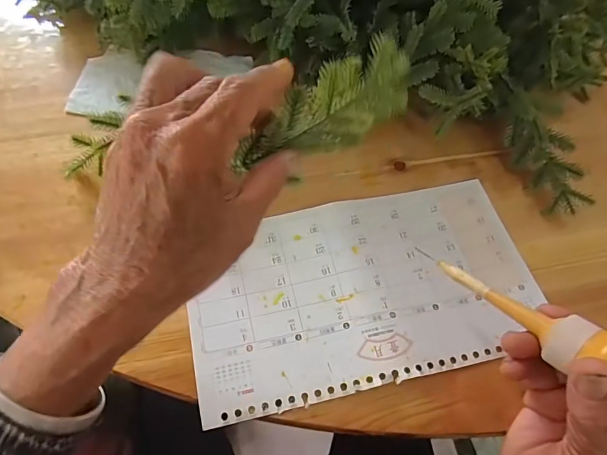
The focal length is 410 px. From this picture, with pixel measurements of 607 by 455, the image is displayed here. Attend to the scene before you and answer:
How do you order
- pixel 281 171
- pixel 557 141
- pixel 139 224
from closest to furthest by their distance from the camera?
1. pixel 139 224
2. pixel 281 171
3. pixel 557 141

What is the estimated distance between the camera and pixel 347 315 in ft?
0.93

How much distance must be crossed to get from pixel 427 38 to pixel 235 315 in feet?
0.84

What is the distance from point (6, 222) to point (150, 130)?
0.22m

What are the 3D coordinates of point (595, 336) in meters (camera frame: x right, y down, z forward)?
(0.146, 0.055, 0.209)

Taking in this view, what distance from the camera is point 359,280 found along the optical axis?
0.30 m

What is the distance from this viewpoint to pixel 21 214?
1.026 feet

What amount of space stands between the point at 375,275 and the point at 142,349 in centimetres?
16.9

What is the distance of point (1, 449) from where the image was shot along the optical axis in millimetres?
155

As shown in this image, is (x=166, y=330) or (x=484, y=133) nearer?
(x=166, y=330)

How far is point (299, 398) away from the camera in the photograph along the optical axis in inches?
10.15

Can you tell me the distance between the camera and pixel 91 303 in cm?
17.0

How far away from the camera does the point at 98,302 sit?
0.17 meters

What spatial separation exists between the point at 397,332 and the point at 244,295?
0.355ft

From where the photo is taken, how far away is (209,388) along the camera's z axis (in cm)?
25.8

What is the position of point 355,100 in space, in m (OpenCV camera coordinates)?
(0.028, -0.068, 0.227)

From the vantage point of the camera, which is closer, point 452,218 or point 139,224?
point 139,224

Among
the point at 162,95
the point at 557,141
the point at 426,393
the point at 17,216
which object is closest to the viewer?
the point at 162,95

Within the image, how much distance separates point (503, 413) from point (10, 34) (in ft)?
1.76

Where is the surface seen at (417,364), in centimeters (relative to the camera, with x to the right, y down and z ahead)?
(7.5, 9.0, 26.9)

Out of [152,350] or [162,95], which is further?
[152,350]

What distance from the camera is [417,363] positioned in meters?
0.27

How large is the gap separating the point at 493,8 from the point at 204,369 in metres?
0.32
